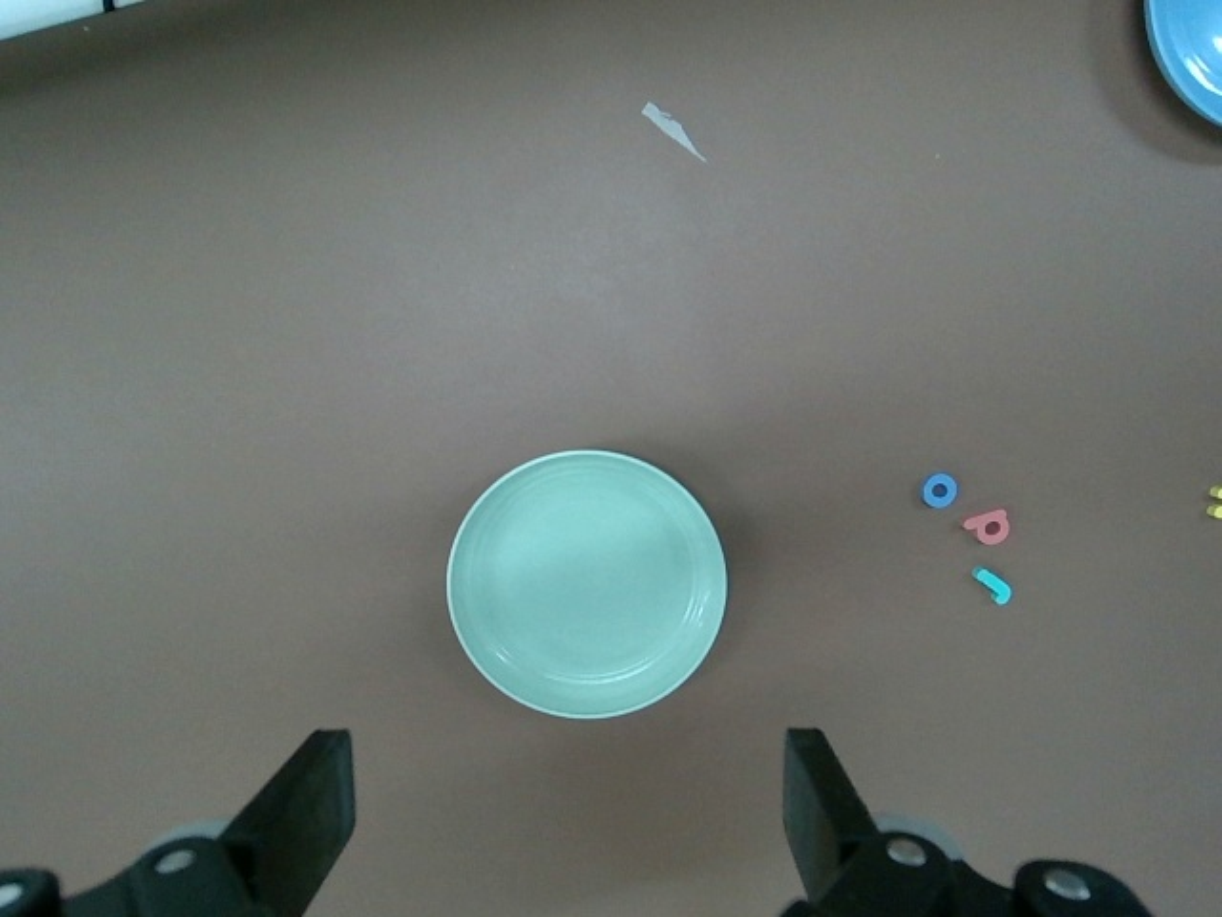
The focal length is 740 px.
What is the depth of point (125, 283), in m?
0.510
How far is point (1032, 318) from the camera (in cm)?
52.3
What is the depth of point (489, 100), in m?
0.494
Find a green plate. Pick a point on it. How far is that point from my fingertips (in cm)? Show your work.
Where the fingertips would meet: at (570, 746), depth ≈ 16.4 cm
Green plate: at (587, 564), depth ≈ 54.2 cm
Ahead = object depth - fingertip depth = 54.2 - 16.4 = 37.8 cm
Right of the fingertips ≈ -1.1 cm
Down from the fingertips ≈ 0.9 cm
Distance = √(ahead² + right² + down²) = √(37.8² + (-1.1)² + 0.9²) = 37.8 cm
